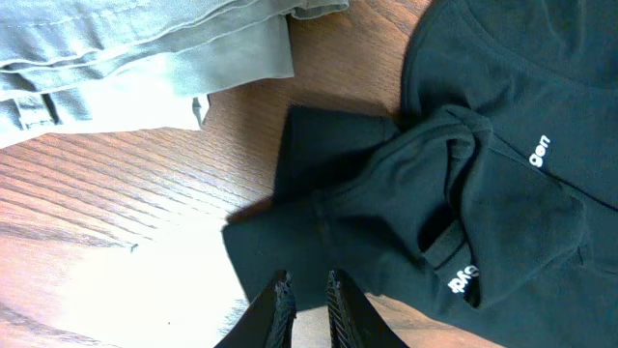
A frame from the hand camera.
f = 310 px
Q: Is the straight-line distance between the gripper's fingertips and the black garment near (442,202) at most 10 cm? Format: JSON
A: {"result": false}
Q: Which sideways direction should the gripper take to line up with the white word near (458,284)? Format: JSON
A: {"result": "right"}
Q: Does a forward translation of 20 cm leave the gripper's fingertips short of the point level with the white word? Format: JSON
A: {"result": false}
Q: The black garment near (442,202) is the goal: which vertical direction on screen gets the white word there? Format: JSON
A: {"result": "up"}
